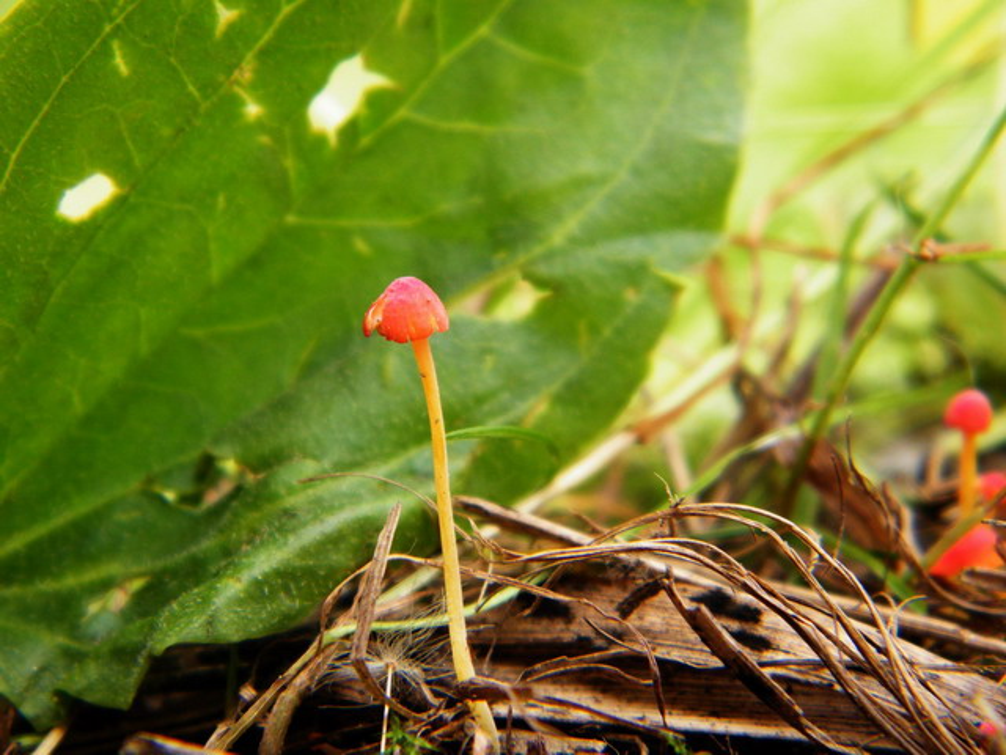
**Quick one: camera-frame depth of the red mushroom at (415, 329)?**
128 millimeters

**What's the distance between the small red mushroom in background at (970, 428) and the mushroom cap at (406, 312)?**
80 millimeters

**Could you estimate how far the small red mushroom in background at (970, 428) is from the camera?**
166 millimeters

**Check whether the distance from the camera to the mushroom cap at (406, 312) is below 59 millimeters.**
nope

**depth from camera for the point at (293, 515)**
150 millimeters

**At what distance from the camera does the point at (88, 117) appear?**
143 millimeters

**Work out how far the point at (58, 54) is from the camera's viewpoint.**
140 millimeters

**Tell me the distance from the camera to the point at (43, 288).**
146 millimeters

